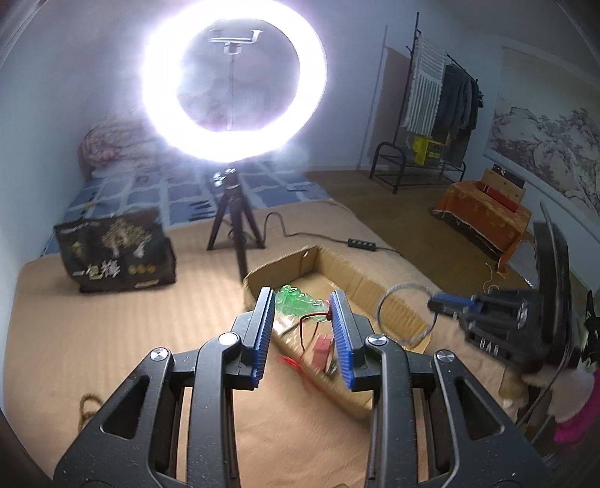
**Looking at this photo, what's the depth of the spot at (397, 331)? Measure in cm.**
33.2cm, roughly.

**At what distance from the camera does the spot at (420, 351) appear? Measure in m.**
Somewhere near 0.262m.

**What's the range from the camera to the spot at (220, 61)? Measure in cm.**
The camera is 23.4cm from the spot at (220, 61).

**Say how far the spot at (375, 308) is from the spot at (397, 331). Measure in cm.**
Estimated: 5.6cm.

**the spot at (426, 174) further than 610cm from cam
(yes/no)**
no

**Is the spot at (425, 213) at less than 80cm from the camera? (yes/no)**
no

